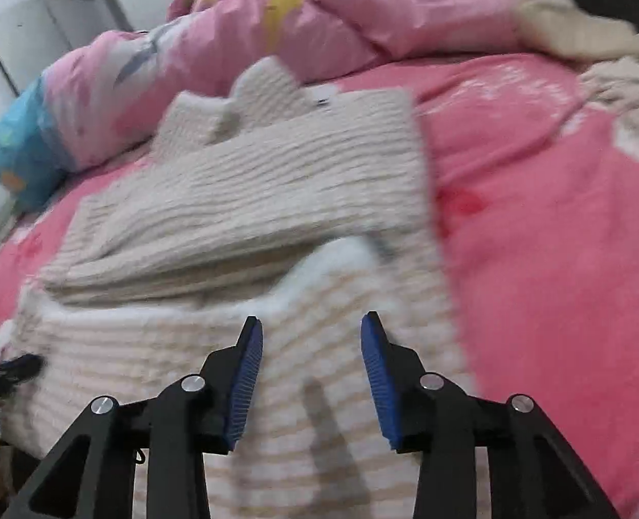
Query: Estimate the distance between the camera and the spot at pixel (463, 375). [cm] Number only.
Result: 11.3
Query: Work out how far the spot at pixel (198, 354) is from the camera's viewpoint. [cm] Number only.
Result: 16.2
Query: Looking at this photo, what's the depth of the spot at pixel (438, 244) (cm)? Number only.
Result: 16.8
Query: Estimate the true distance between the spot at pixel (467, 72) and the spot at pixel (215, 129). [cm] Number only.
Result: 30.9
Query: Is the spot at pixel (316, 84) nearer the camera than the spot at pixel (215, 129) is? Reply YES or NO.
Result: NO
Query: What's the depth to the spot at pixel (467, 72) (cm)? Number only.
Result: 29.6
